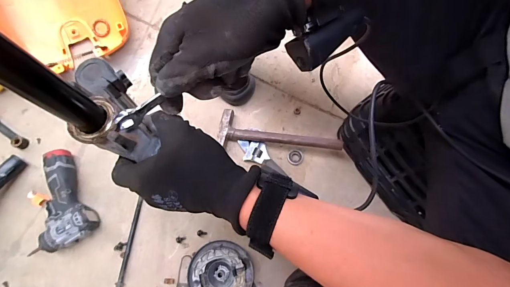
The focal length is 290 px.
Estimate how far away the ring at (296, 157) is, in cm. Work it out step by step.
Edge pixels: (286, 157), (303, 157)
Physical span ≈ 3.9 cm
Apparent span = 303 - 286 = 17 px
Distance = focal length × physical span / apparent span = 290 × 3.9 / 17 = 66.5 cm
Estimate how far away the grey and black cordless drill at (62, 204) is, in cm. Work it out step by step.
Edge pixels: (63, 149), (63, 248)
Physical span ≈ 21.2 cm
Apparent span = 248 - 149 = 99 px
Distance = focal length × physical span / apparent span = 290 × 21.2 / 99 = 62.1 cm
